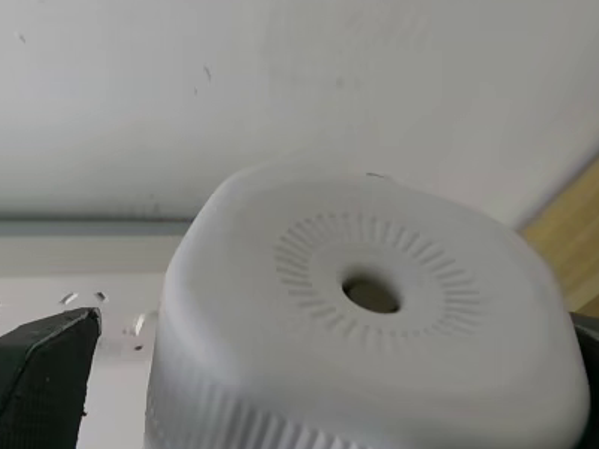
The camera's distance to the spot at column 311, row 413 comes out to 6 cm.
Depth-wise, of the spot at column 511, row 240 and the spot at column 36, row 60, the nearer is the spot at column 511, row 240.
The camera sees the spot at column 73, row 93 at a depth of 18 cm.
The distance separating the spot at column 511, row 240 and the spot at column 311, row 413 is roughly 5 cm.
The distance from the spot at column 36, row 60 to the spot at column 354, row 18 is 10 cm.
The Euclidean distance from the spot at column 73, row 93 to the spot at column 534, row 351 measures 16 cm.
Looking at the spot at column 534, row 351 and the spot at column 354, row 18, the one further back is the spot at column 354, row 18.
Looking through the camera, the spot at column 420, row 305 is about 8 cm away.
